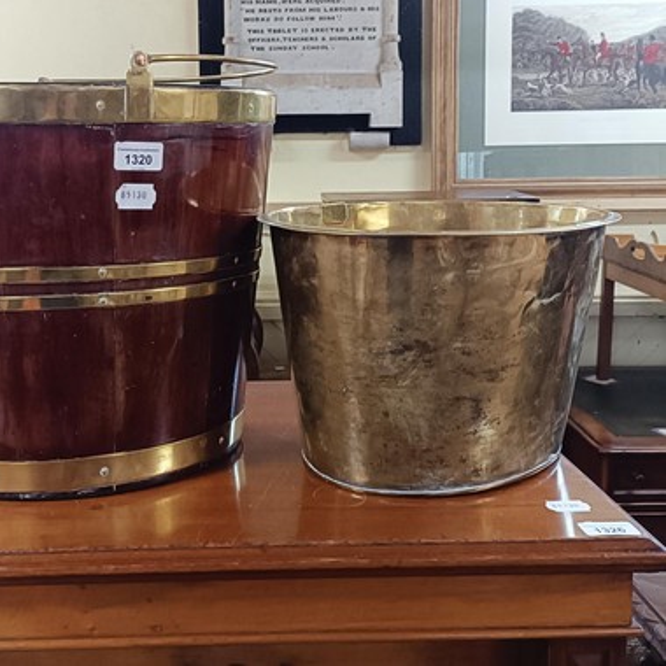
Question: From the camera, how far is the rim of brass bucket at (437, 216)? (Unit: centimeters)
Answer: approximately 128 cm

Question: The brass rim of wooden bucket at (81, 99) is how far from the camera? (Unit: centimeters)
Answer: approximately 103 cm

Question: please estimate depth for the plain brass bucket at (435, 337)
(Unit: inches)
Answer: approximately 41 in

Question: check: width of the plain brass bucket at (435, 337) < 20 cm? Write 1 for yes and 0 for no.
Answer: 0

